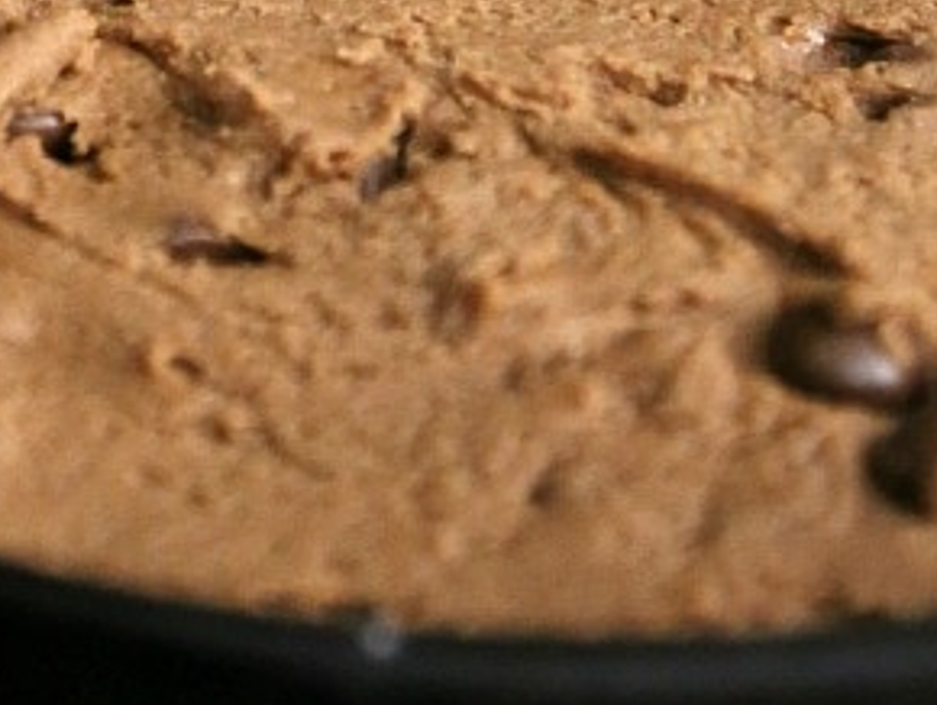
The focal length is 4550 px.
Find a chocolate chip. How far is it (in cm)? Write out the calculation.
Location: (841, 357)
Opposite edges: (770, 331), (919, 389)
Span in pixels = √((919 - 770)² + (389 - 331)²) = 160 px
True span ≈ 1.0 cm
Distance from the camera = focal length · true span / span in pixels = 4550 · 1.0 / 160 = 28.4 cm
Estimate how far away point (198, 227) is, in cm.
31.6
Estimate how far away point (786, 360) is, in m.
0.302
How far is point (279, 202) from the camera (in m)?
0.318
